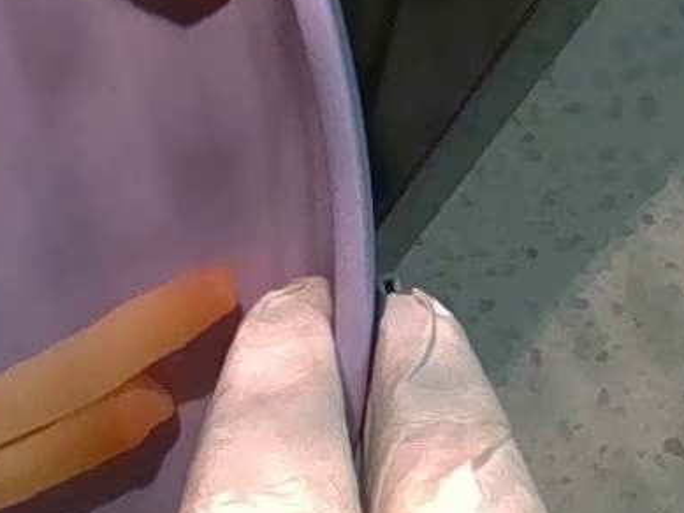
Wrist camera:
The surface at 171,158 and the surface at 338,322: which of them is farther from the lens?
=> The surface at 171,158.
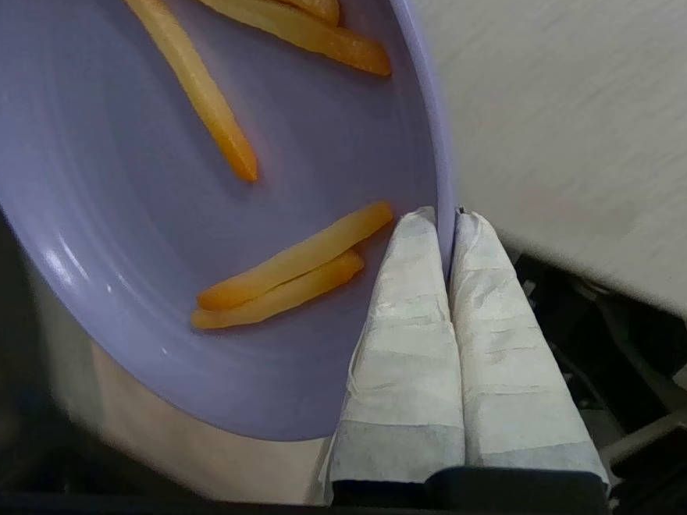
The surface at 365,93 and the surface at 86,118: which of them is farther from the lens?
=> The surface at 86,118.
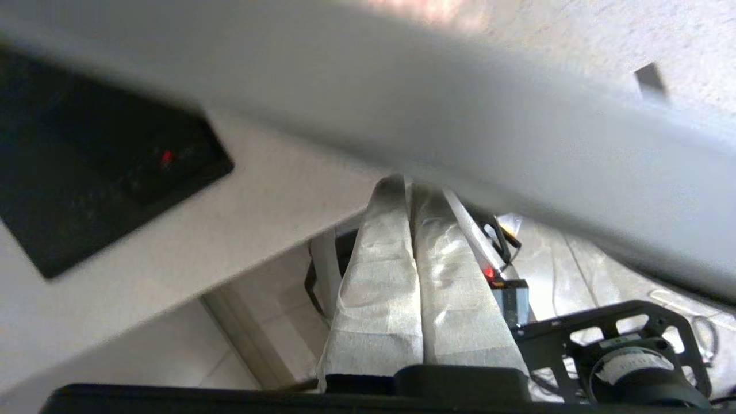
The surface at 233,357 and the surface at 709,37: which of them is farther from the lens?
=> The surface at 233,357.
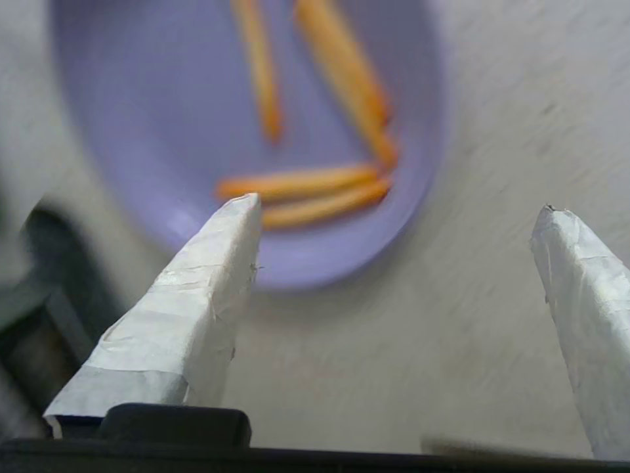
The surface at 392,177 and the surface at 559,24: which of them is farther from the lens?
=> The surface at 392,177.
